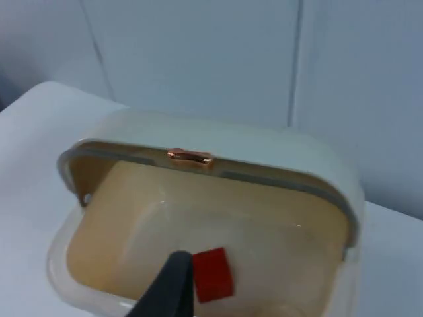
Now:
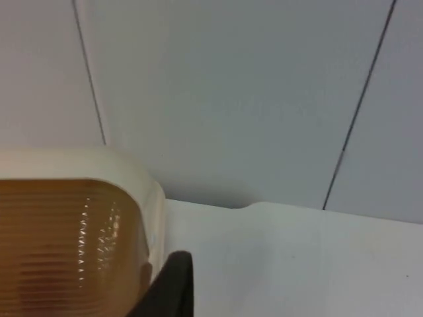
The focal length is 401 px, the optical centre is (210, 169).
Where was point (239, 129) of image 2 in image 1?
out of view
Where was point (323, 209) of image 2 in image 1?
out of view
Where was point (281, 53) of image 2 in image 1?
out of view
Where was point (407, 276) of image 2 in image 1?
out of view
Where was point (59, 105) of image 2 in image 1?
[252, 78]
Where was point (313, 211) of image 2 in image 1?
out of view
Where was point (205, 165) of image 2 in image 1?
[407, 167]
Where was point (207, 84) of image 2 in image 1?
out of view
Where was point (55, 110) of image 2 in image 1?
[247, 82]
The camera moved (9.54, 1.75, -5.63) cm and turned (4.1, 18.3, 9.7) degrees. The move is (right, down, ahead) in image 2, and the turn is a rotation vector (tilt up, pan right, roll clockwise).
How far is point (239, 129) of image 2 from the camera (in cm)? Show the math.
Match in image 1: out of view, so can't triangulate
Depth by eye ≈ 63.9 cm
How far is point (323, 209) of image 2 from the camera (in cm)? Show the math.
Match in image 1: out of view, so can't triangulate
Depth by eye ≈ 74.2 cm
